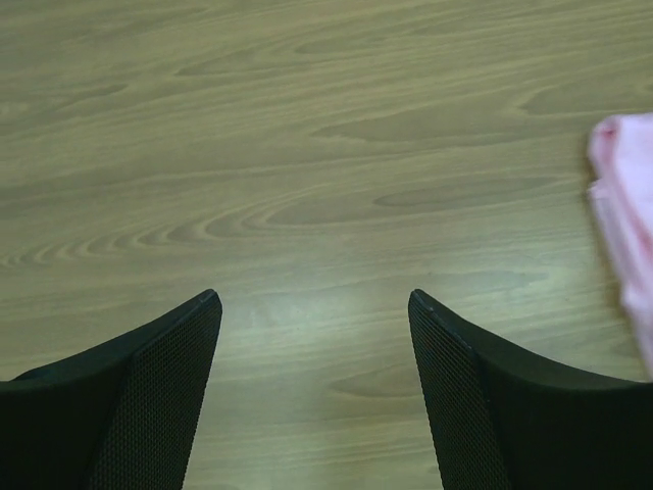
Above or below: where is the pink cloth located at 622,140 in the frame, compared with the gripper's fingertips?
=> Above.
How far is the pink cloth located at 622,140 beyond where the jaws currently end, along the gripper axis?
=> 8.0 in.
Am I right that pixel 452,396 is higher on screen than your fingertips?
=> No.
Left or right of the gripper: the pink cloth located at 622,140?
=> Right.
